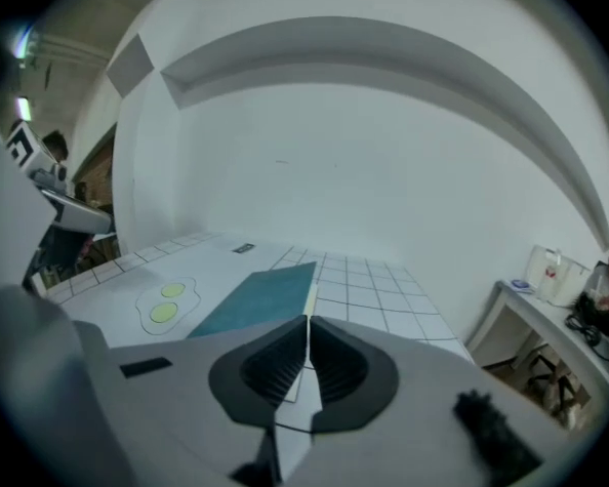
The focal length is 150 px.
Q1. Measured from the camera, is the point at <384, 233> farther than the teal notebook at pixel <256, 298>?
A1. yes

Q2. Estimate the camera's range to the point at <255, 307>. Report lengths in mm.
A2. 238 mm

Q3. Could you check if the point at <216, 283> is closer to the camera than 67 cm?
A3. yes

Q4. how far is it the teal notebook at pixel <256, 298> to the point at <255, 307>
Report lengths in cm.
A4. 2.1 cm

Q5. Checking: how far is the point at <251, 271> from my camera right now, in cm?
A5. 35.5 cm

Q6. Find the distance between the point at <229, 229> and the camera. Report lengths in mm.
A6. 588 mm

